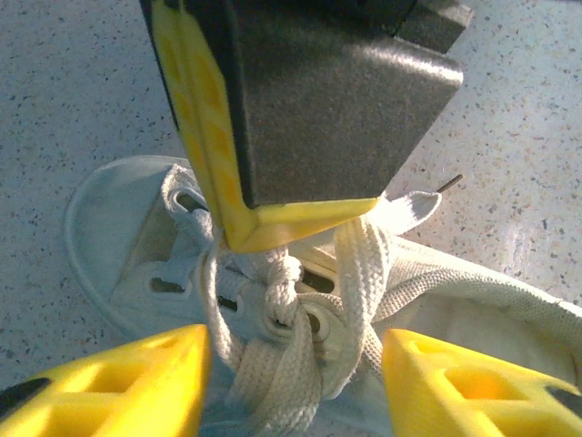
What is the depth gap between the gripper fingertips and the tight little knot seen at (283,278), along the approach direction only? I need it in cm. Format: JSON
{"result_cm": 2.2}
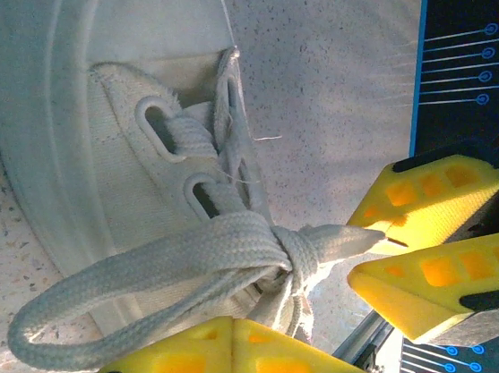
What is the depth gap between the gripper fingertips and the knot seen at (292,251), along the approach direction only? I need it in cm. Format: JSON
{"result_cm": 2.9}
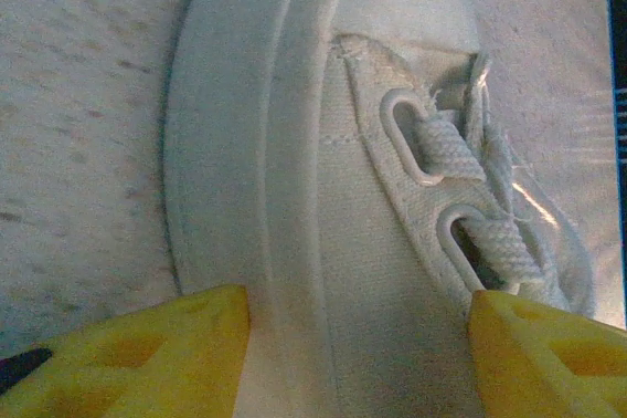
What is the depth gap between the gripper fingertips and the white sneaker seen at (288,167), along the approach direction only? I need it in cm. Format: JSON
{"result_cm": 1.3}
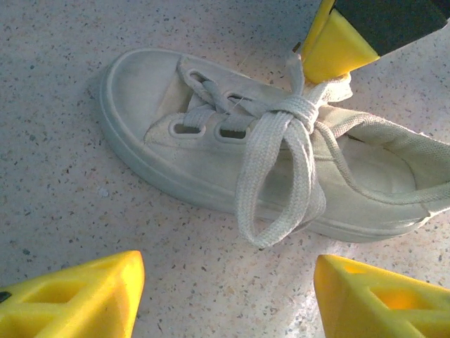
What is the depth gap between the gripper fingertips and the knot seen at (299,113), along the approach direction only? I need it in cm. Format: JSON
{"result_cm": 6.5}
